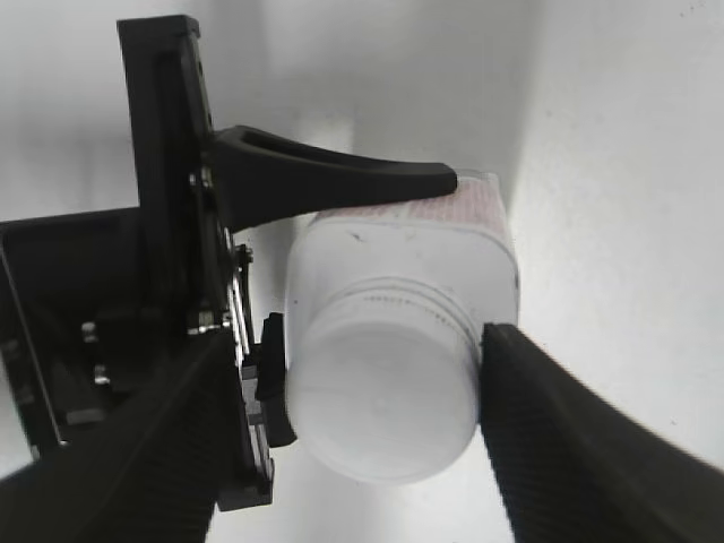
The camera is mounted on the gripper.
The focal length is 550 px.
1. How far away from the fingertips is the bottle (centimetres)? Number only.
2.0
